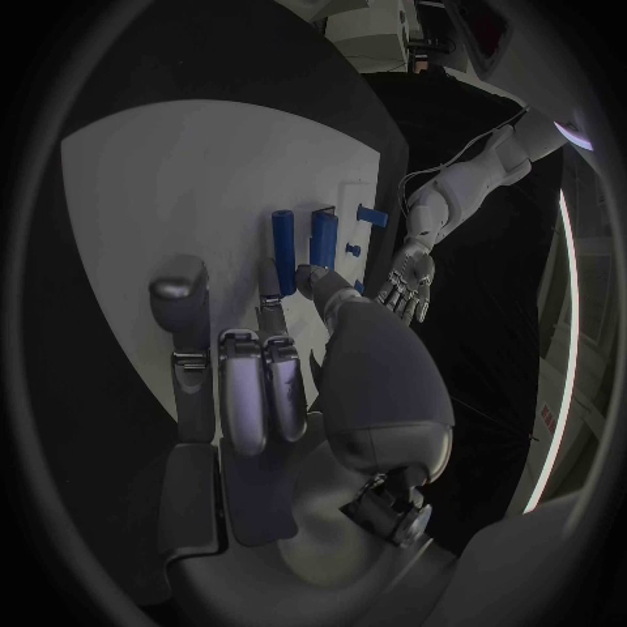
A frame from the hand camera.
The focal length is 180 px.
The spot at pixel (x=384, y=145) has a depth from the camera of 276 mm.
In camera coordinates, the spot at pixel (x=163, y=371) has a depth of 91 mm.
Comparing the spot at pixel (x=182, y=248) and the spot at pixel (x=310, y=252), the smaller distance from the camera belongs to the spot at pixel (x=182, y=248).
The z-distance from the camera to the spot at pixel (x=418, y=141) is 746 mm.
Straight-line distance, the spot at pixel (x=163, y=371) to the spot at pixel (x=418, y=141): 1326 mm.
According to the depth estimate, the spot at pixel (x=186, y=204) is 76 mm from the camera.
